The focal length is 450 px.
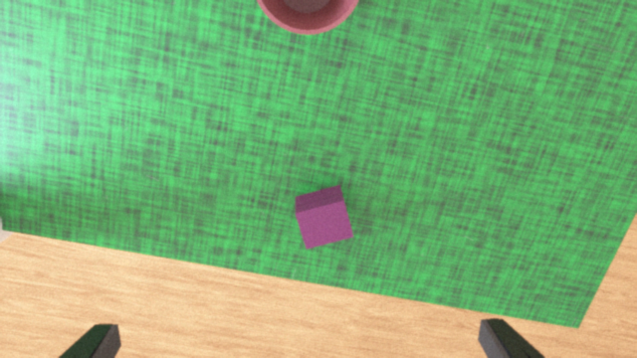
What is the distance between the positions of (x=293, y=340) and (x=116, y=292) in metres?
0.593

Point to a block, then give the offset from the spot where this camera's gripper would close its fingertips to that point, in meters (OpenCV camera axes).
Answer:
[322, 217], offset (0.008, 0.002, 0.310)

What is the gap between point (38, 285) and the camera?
4.648ft

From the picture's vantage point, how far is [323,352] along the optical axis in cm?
154.9

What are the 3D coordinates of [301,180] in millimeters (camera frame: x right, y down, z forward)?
(-17, 1, 436)

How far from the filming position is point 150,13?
1.245ft

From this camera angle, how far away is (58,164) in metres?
0.421

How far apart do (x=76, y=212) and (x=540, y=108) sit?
45.4 centimetres

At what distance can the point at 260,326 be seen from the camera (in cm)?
150.2

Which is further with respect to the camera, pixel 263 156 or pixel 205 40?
pixel 263 156

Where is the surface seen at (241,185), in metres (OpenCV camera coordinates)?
(-0.075, 0.006, 0.435)

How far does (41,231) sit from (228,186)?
19.1 centimetres

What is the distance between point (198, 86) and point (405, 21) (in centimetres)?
19.0

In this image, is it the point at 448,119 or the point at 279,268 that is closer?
the point at 448,119

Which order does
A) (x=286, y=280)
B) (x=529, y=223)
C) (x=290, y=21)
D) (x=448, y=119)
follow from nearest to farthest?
(x=290, y=21) < (x=448, y=119) < (x=529, y=223) < (x=286, y=280)

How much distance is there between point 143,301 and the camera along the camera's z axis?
145.2 cm

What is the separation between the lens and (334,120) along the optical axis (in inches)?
16.42

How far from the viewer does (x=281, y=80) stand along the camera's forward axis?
0.402 meters
